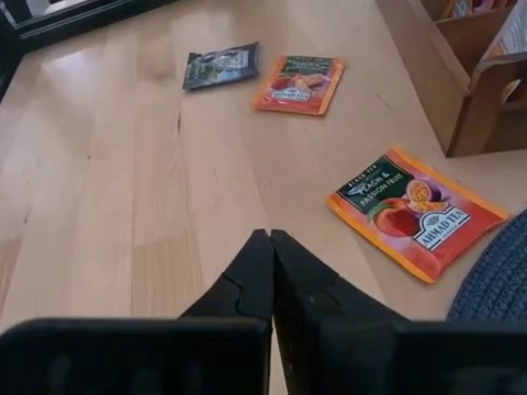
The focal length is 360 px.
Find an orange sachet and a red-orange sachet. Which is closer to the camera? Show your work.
Orange sachet: pixel (412, 210), depth ≈ 20.5 cm
Red-orange sachet: pixel (296, 91), depth ≈ 30.2 cm
Depths: 20.5 < 30.2
Closer: orange sachet
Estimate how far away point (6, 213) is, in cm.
30.2
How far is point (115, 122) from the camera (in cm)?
35.0
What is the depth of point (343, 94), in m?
0.290
